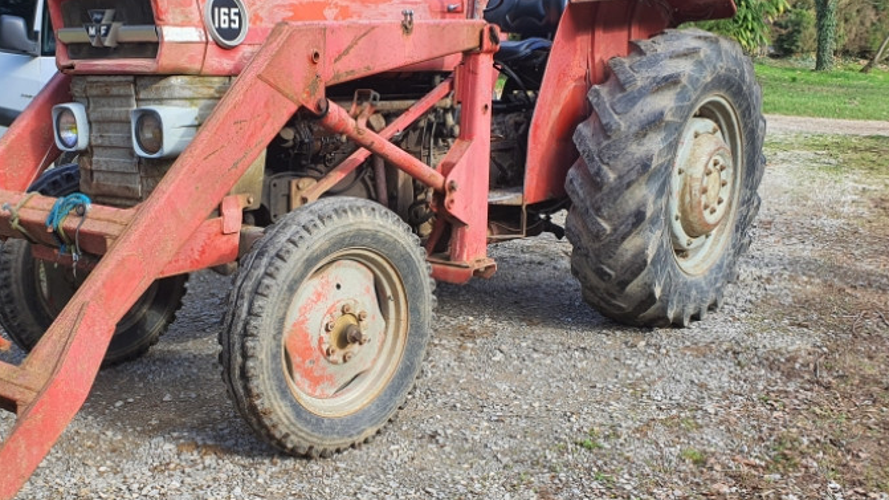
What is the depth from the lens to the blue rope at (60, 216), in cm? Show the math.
Opposite edges: (76, 192), (62, 253)
Physical size parallel to the image plane ≈ 21.0 cm
Size in the image = √((76 - 62)² + (253 - 192)²) = 63 px
Focal length ≈ 1060 px
Distance = focal length × physical size / size in the image = 1060 × 21.0 / 63 = 353.3 cm
